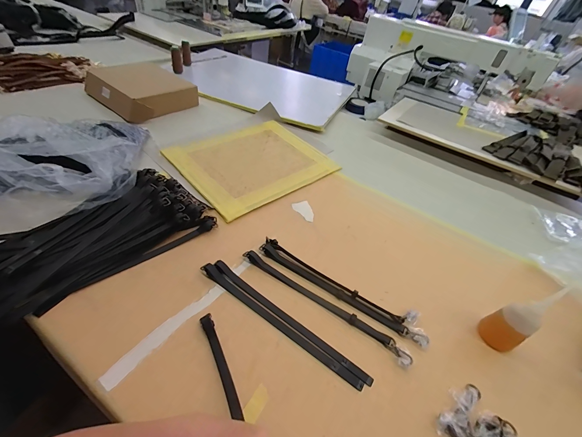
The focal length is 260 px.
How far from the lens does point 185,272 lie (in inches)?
21.50

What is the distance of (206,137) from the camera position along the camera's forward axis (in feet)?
3.179

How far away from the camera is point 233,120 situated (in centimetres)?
109.5

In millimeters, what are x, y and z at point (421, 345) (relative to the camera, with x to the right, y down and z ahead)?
(242, 236, 489)

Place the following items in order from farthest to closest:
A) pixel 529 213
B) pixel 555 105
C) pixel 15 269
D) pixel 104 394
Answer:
pixel 555 105 → pixel 529 213 → pixel 15 269 → pixel 104 394

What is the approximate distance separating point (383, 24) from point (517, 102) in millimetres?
897

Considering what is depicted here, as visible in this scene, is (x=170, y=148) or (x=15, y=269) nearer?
(x=15, y=269)

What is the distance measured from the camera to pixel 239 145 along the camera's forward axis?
0.959 m

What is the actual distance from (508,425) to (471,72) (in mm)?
1680

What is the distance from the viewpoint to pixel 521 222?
857 mm

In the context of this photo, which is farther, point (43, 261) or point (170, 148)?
point (170, 148)

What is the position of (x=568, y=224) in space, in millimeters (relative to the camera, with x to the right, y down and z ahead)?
(879, 20, 834)

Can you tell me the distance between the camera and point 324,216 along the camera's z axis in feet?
2.411

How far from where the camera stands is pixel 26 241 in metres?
0.509

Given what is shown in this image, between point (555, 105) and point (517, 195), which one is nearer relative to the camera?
point (517, 195)

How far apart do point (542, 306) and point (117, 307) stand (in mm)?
741

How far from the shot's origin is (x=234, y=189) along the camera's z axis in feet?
2.470

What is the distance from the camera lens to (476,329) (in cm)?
54.7

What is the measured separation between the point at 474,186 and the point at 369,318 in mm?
767

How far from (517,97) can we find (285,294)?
177.3 centimetres

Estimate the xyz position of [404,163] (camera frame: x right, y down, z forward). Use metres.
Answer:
(0.475, -0.227, 1.096)

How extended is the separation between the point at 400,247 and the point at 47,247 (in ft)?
2.495

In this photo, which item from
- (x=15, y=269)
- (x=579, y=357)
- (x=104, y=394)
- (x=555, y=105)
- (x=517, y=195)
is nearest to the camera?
(x=104, y=394)
